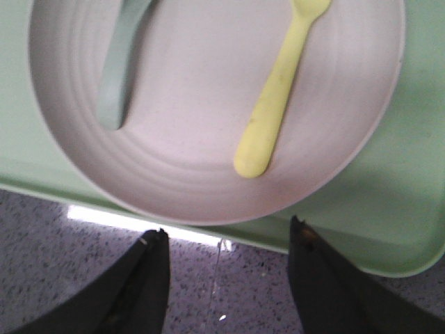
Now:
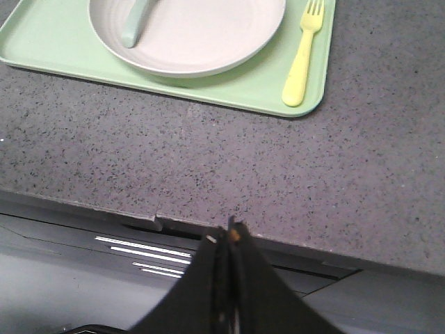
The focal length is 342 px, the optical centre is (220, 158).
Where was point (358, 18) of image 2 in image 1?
out of view
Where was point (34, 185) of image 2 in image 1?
out of view
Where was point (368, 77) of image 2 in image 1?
out of view
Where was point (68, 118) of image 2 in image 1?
[43, 263]
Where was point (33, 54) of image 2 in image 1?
out of view
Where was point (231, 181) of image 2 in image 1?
out of view
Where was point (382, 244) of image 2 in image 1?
out of view
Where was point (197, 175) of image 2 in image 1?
out of view
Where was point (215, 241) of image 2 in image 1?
on the gripper
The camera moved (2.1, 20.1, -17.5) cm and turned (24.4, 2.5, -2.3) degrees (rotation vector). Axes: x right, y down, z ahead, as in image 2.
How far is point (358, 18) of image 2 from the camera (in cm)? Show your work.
Same point in image 1: out of view, so can't triangulate
Depth by eye ≈ 41.1 cm
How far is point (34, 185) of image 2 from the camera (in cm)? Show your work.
Same point in image 1: out of view, so can't triangulate
Depth by eye ≈ 32.6 cm
